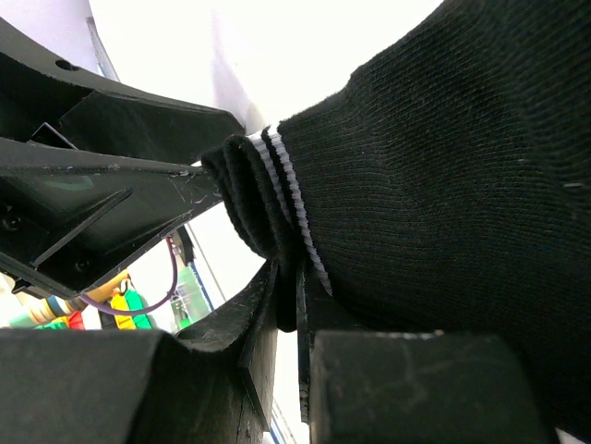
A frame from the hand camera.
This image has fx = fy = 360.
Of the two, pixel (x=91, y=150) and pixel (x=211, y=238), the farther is pixel (x=211, y=238).
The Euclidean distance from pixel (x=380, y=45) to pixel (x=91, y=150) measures 15.3 centimetres.
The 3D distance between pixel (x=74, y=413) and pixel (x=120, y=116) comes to 16.0 centimetres.
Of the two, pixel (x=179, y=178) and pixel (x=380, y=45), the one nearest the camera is pixel (x=380, y=45).
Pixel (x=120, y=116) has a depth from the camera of 16.2 centimetres.
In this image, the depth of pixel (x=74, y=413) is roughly 2.9 centimetres.
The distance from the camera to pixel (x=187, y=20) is 17.5 centimetres.
